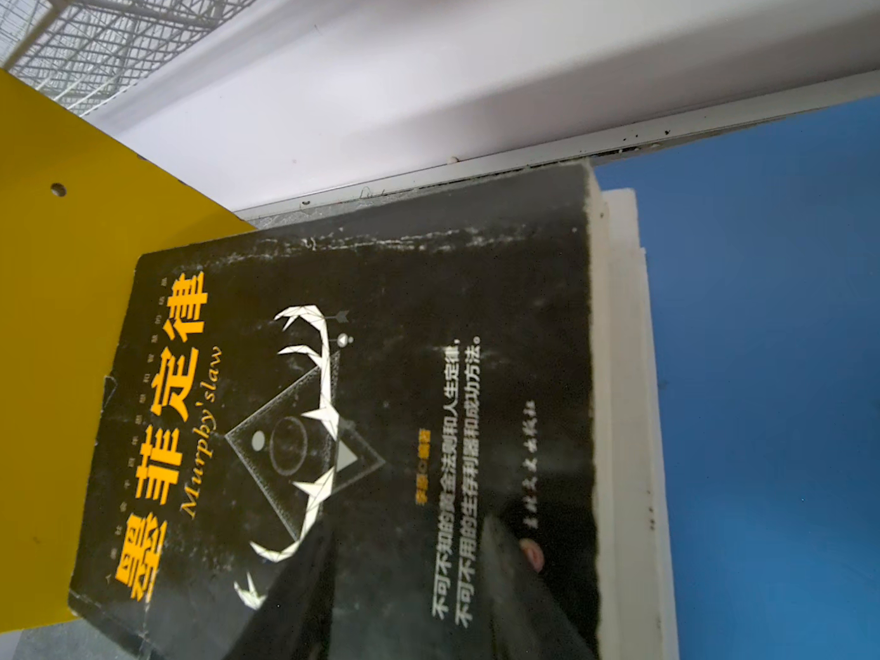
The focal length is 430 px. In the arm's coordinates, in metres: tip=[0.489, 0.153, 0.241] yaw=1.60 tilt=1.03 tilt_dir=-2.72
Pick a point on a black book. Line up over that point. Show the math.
Black book: pixel (351, 407)
Going straight down, the gripper lands at: (443, 539)
Gap right in the picture: about -0.026 m
Gap up in the picture: about 0.034 m
Picture right, in the arm's axes = (cos(yaw), sin(yaw)) = (cos(1.60), sin(1.60)) = (-0.029, 1.000)
Picture up, in the arm's axes = (-sin(yaw), cos(yaw)) = (-1.000, -0.029)
Move = gap right * picture right + gap up * picture up = -0.026 * (-0.029, 1.000) + 0.034 * (-1.000, -0.029) = (-0.033, -0.027) m
Goal = tip + move = (0.489, 0.153) + (-0.033, -0.027) = (0.456, 0.126) m
Length of the move = sqrt((-0.033)^2 + (-0.027)^2) = 0.043 m
Lined up before moving (within 0.02 m)? 0.043 >= 0.02, so no
